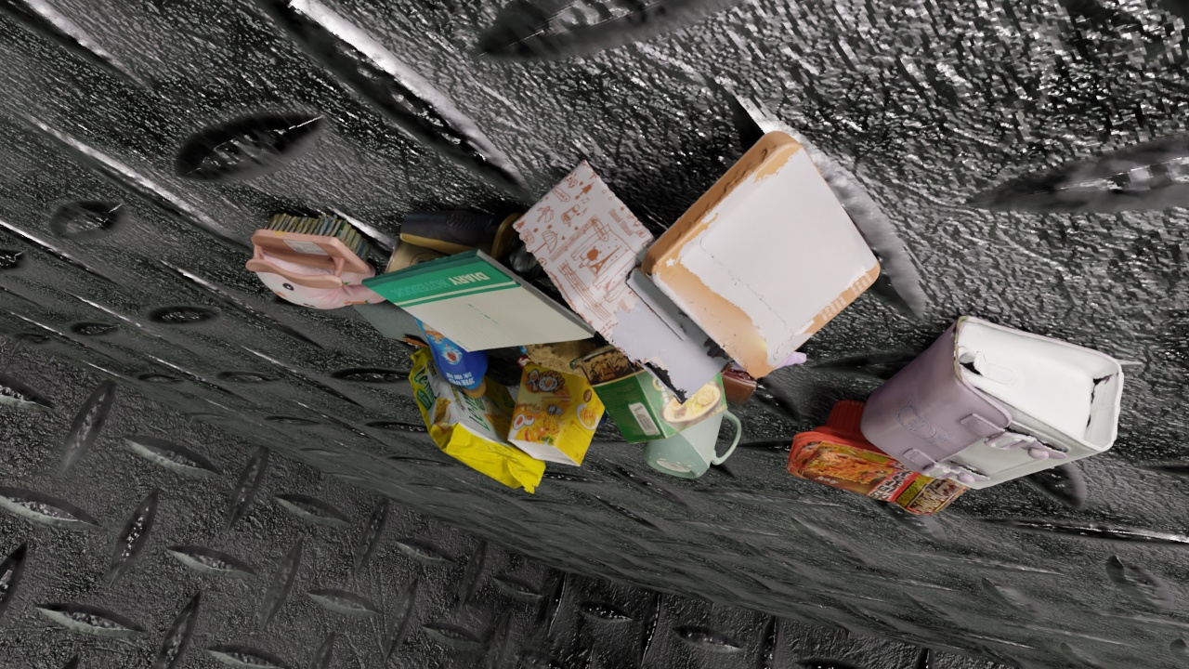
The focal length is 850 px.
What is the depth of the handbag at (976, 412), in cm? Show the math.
Opposite edges: (883, 383), (1112, 445)
Actual span ≈ 21.3 cm
Span in the image = √((1112 − 883)² + (445 − 383)²) = 237 px
Depth = focal length × actual span / span in the image = 850 × 21.3 / 237 = 76.4 cm
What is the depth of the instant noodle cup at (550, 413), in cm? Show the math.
Opposite edges: (569, 373), (544, 461)
Actual span ≈ 11.7 cm
Span in the image = √((569 − 544)² + (461 − 373)²) = 91 px
Depth = focal length × actual span / span in the image = 850 × 11.7 / 91 = 109.3 cm
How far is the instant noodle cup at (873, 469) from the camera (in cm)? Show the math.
Opposite edges: (795, 434), (967, 488)
Actual span ≈ 20.3 cm
Span in the image = √((967 − 795)² + (488 − 434)²) = 180 px
Depth = focal length × actual span / span in the image = 850 × 20.3 / 180 = 95.9 cm
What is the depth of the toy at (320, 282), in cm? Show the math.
Opposite edges: (246, 263), (374, 275)
Actual span ≈ 15.4 cm
Span in the image = √((374 − 246)² + (275 − 263)²) = 129 px
Depth = focal length × actual span / span in the image = 850 × 15.4 / 129 = 101.5 cm
